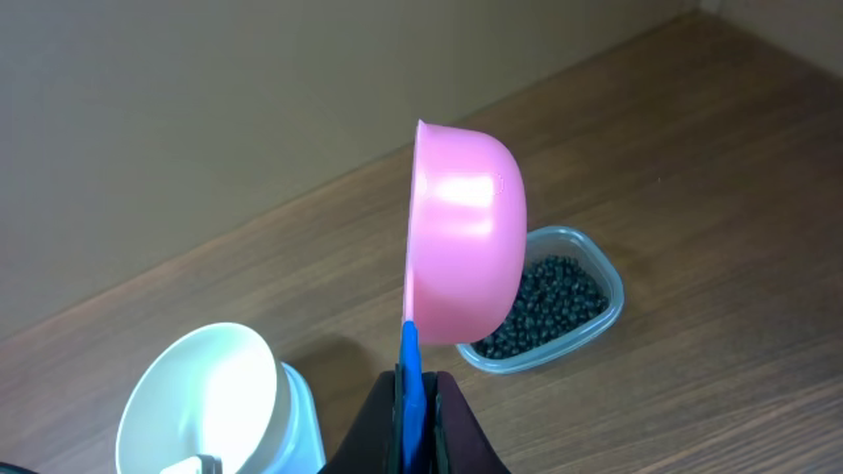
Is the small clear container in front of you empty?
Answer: No, it isn't.
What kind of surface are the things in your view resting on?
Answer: They are on a brown surface that looks like wood.
What is the depth value of the pink scoop at (464, 237), in cm? Number only.
Answer: 10.7
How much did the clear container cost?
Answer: I can't tell from the photo.
Looking at the pink scoop at (464, 237), how wide is it, in cm? Number only.
Answer: 3.1
